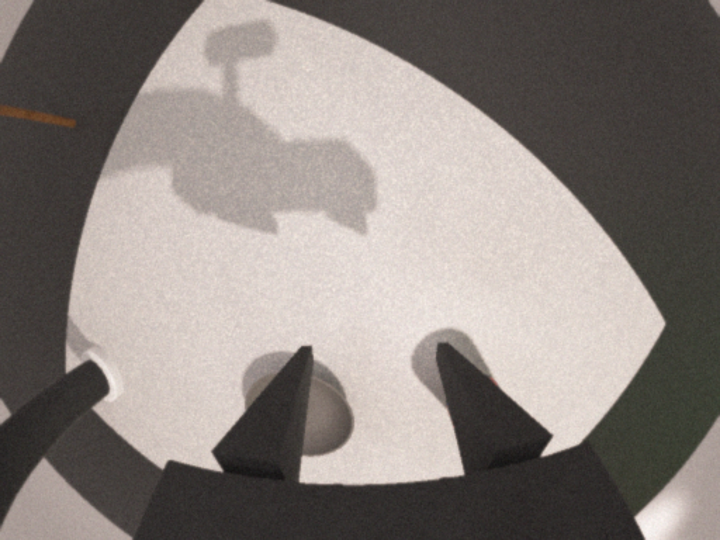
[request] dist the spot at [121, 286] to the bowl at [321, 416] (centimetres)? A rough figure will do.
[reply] 31cm.
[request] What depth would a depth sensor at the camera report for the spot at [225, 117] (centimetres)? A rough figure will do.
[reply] 26cm.
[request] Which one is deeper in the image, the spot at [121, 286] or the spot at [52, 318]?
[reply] The spot at [52, 318].
